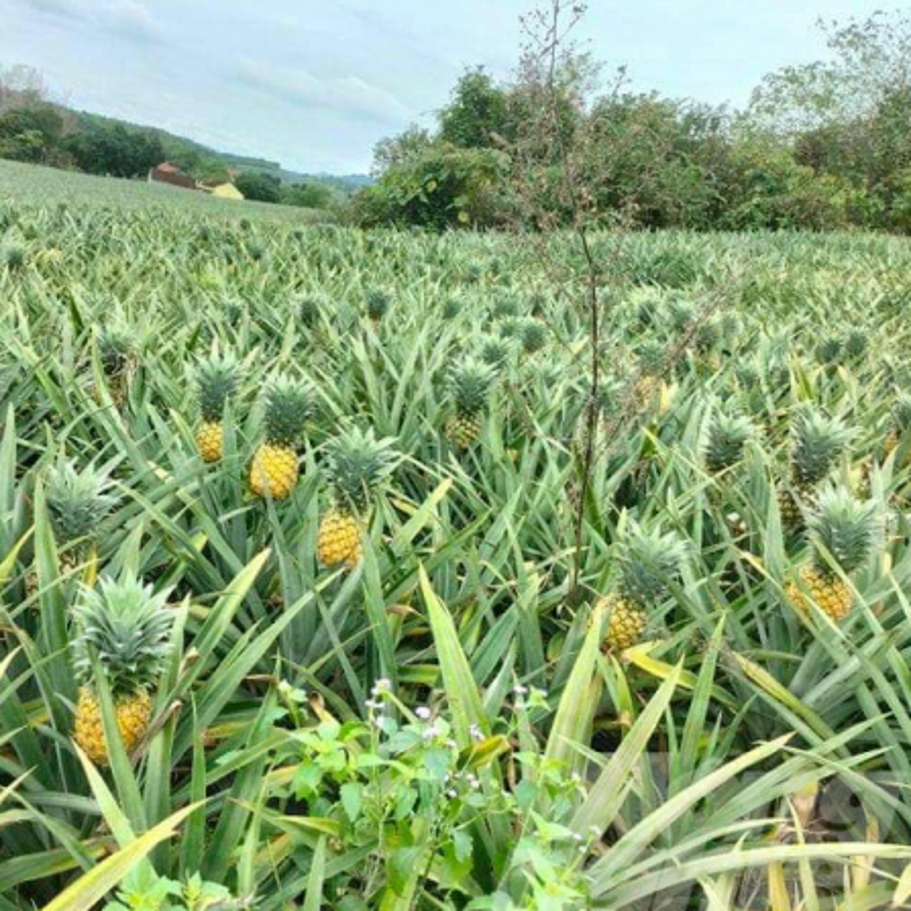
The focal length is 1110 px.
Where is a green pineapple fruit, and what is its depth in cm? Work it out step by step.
Pixel: (351, 494)
Endpoints: (333, 565), (369, 431)
Apparent span = √((369 - 333)² + (565 - 431)²) = 139 px
Physical span ≈ 22.9 cm
Depth = focal length × physical span / apparent span = 1110 × 22.9 / 139 = 182.9 cm
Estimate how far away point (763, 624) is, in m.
1.819
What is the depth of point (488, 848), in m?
1.640
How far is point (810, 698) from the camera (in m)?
1.749
